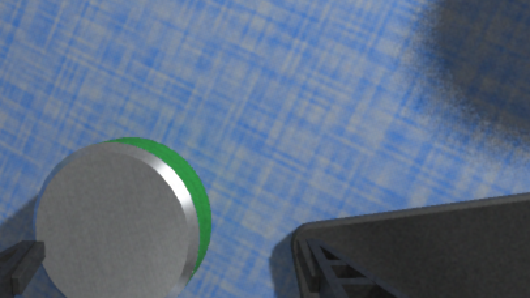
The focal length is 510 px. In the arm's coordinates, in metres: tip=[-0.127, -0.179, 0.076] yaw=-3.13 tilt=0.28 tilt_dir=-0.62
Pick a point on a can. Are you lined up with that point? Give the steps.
Can: at (122, 228)
Spot straight below the gripper: (241, 174)
Offset right in the picture ~ -0.050 m
Offset up in the picture ~ -0.020 m
Picture right, in the arm's axes = (cos(yaw), sin(yaw)) = (cos(-3.13), sin(-3.13)) = (-1.000, -0.012)
Picture up, in the arm's axes = (-sin(yaw), cos(yaw)) = (0.012, -1.000)
Move = offset right * picture right + offset up * picture up = -0.050 * (-1.000, -0.012) + (-0.020) * (0.012, -1.000) = (0.050, 0.021) m
New position = tip + move = (-0.127, -0.179) + (0.050, 0.021) = (-0.077, -0.158) m
Length of the move = sqrt(0.050**2 + 0.021**2) = 0.054 m
Lined up (within 0.02 m)? 0.054 >= 0.02, so no
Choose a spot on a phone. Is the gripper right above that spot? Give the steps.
Phone: at (495, 271)
Spot straight below the gripper: (241, 174)
Offset right in the picture ~ 0.115 m
Offset up in the picture ~ -0.037 m
Picture right, in the arm's axes = (cos(yaw), sin(yaw)) = (cos(-3.13), sin(-3.13)) = (-1.000, -0.012)
Picture up, in the arm's axes = (-sin(yaw), cos(yaw)) = (0.012, -1.000)
Move = offset right * picture right + offset up * picture up = 0.115 * (-1.000, -0.012) + (-0.037) * (0.012, -1.000) = (-0.115, 0.036) m
New position = tip + move = (-0.127, -0.179) + (-0.115, 0.036) = (-0.242, -0.143) m
Length of the move = sqrt((-0.115)**2 + 0.036**2) = 0.121 m
Lined up (within 0.02 m)? 0.121 >= 0.02, so no
